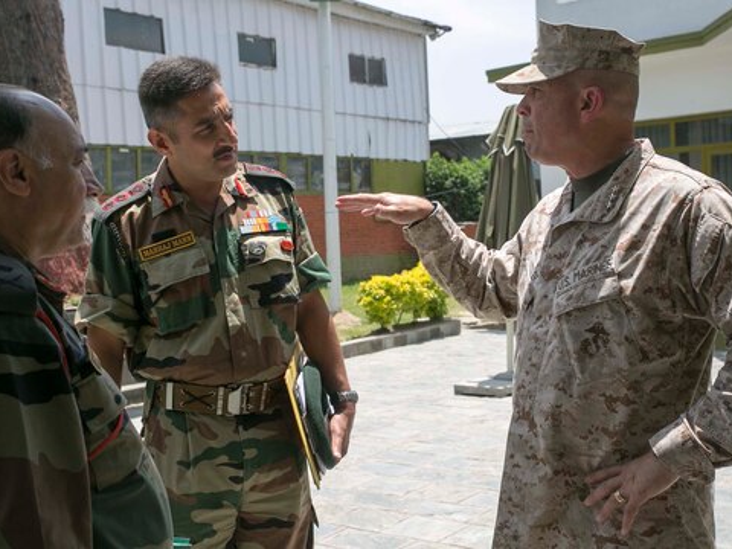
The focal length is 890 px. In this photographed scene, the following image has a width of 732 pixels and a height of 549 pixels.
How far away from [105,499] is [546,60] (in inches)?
58.1

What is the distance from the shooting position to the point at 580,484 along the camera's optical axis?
2.18 m

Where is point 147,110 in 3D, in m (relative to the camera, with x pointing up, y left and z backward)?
(0.49, 0.66, -2.67)

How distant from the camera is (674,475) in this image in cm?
195

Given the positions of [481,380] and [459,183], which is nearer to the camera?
[481,380]

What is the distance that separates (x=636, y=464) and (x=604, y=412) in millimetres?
155

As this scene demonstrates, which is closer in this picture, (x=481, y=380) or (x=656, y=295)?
(x=656, y=295)

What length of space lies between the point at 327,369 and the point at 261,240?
500 millimetres

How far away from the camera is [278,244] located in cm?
277

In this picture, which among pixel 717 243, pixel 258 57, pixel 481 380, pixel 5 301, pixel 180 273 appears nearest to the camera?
pixel 5 301

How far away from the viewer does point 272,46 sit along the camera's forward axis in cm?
2063

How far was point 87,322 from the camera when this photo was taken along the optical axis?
2.59 m

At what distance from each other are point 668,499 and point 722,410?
31 centimetres

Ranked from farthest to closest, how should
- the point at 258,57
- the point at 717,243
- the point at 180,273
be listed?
the point at 258,57 → the point at 180,273 → the point at 717,243

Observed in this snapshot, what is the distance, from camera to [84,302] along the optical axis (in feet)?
8.67

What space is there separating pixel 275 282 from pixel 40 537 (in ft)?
4.93

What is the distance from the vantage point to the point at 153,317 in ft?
8.63

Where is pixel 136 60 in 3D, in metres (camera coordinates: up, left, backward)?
(4.26, 4.56, -17.59)

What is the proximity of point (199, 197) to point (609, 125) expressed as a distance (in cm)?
126

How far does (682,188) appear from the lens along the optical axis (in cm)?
209

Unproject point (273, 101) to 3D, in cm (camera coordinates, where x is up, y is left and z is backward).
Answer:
(406, 216, -2078)

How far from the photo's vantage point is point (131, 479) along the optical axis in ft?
4.98

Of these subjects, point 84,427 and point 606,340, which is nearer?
point 84,427
